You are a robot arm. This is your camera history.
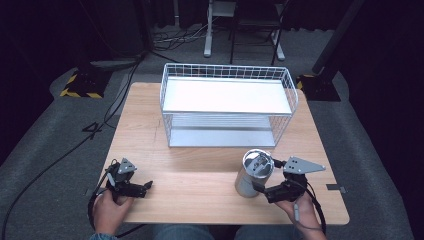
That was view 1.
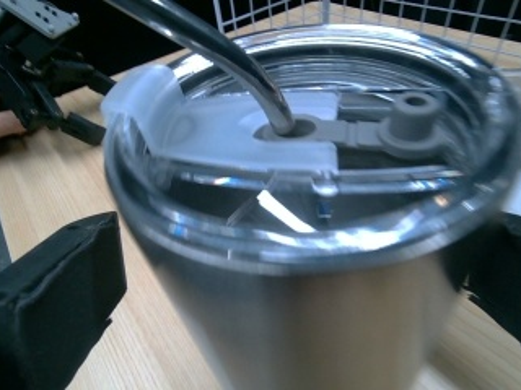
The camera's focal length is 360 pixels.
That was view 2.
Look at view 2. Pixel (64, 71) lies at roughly 39.3 centimetres from the camera.
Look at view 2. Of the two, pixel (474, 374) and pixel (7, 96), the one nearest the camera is pixel (474, 374).
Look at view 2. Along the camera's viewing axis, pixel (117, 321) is 23.8 centimetres out.
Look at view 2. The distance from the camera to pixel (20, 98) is 34.3 centimetres.
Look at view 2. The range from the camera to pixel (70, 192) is 34.2 centimetres.
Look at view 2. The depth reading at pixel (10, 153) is 40.6 centimetres.
